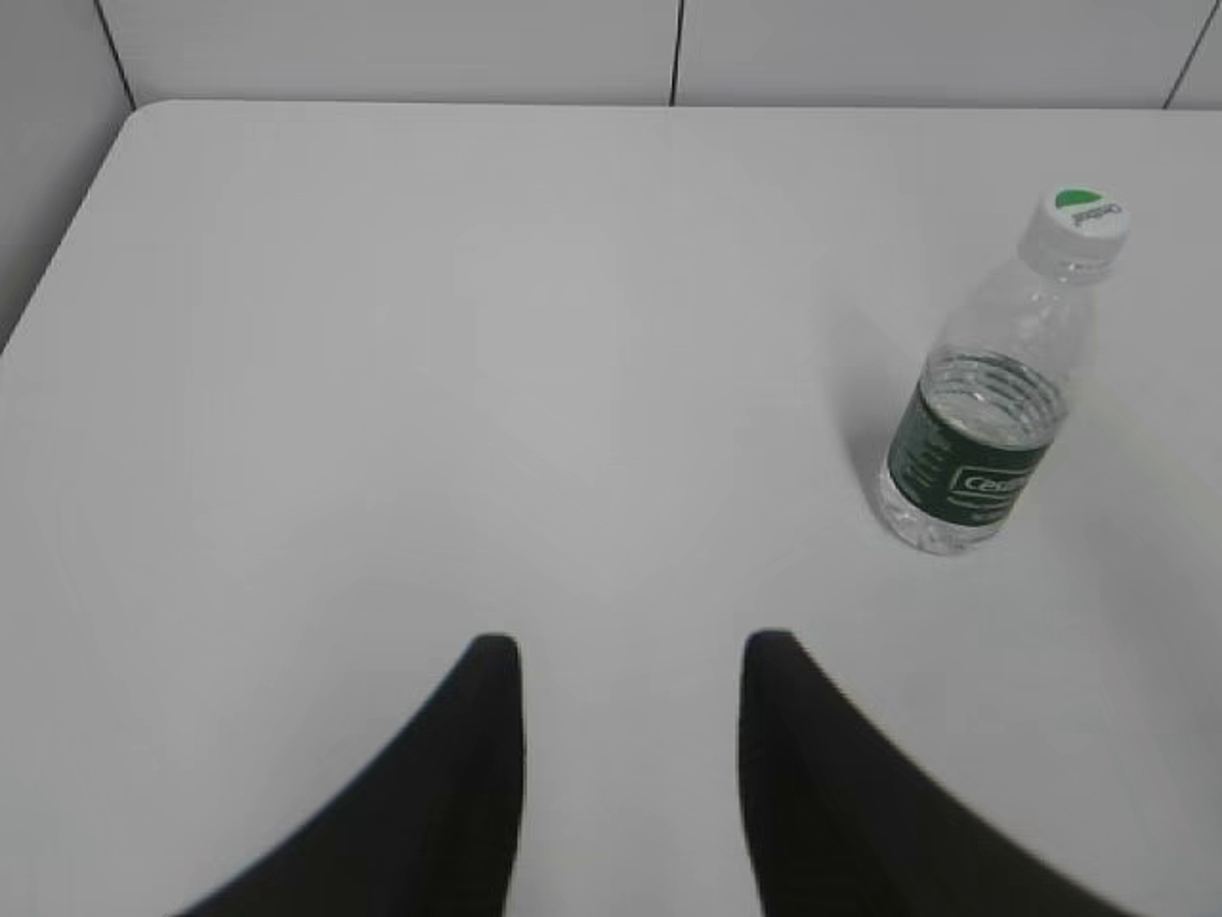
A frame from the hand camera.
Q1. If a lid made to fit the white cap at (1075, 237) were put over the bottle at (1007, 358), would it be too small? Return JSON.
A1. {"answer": "yes"}

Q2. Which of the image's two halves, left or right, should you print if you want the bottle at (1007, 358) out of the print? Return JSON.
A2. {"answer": "left"}

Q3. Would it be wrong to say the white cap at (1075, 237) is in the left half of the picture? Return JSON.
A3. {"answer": "yes"}

